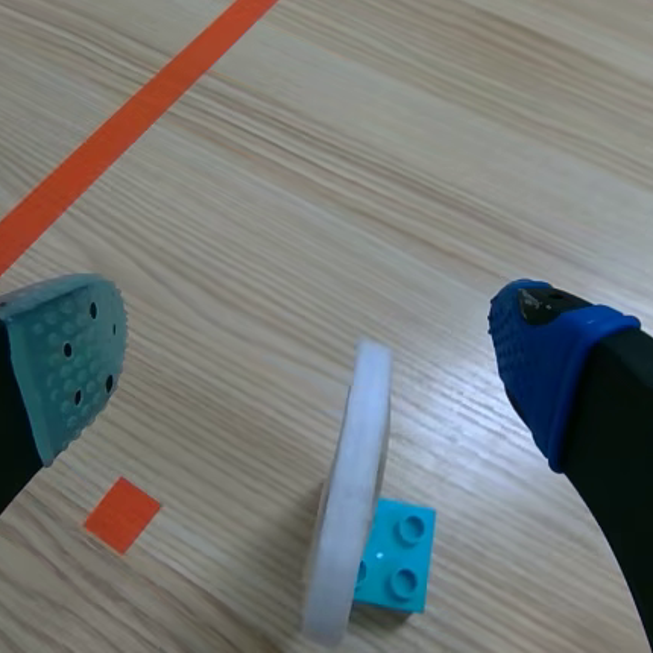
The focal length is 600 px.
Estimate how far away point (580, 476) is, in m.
0.102
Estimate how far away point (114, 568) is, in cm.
20.2
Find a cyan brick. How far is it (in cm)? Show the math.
Location: (395, 561)
Edges: (387, 610), (409, 503)
Apparent span = sqrt((409 - 387)^2 + (610 - 503)^2) = 109 px
Actual span ≈ 3.3 cm
Depth = focal length * actual span / apparent span = 600 * 3.3 / 109 = 18.2 cm
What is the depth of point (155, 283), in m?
0.254
